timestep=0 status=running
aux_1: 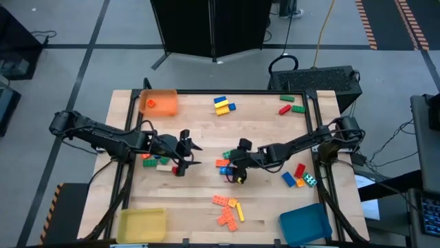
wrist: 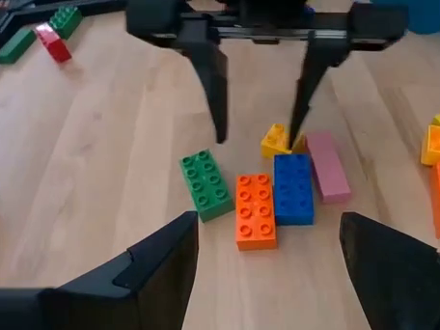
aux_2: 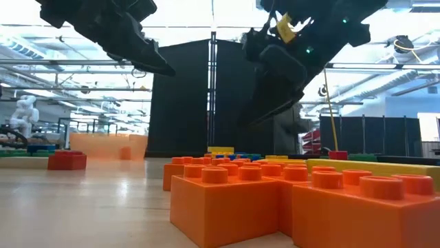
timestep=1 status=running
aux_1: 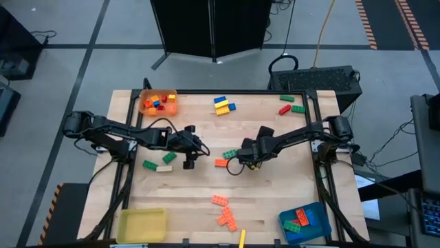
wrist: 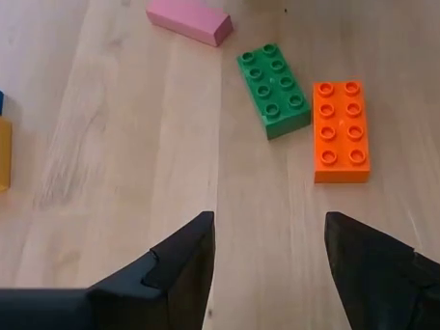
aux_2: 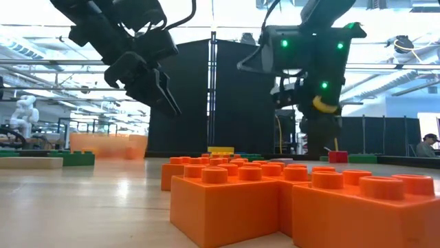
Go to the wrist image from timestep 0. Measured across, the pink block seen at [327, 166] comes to 2.6 cm.
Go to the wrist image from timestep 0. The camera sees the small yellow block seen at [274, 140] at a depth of 30.1 cm.
